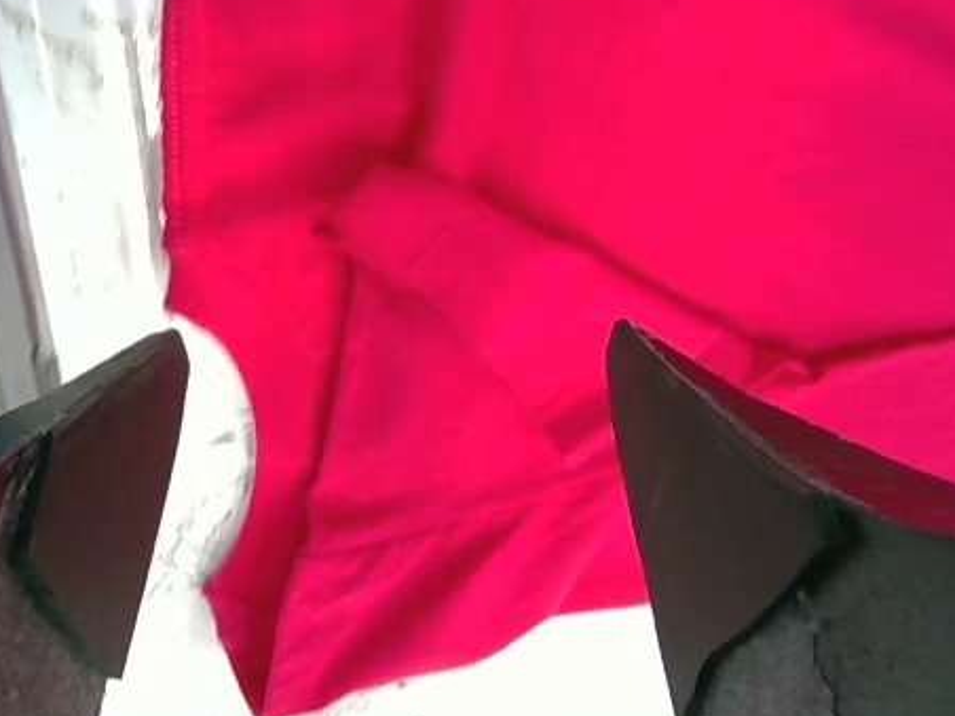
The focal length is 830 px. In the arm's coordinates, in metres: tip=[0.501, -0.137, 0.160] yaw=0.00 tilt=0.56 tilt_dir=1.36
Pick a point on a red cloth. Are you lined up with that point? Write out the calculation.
Red cloth: at (571, 30)
Spot straight below the gripper: (343, 163)
Offset right in the picture ≈ 0.075 m
Offset up in the picture ≈ 0.042 m
Picture right, in the arm's axes = (cos(yaw), sin(yaw)) = (cos(0.00), sin(0.00)) = (1.000, 0.000)
Picture up, in the arm's axes = (-sin(yaw), cos(yaw)) = (0.000, 1.000)
Move = offset right × picture right + offset up × picture up = 0.075 × (1.000, 0.000) + 0.042 × (0.000, 1.000) = (0.075, 0.042) m
Target = tip + move = (0.501, -0.137) + (0.075, 0.042) = (0.576, -0.095) m
Length of the move = √(0.075² + 0.042²) = 0.086 m
Lined up (within 0.02 m)? 0.086 ≥ 0.02, so no
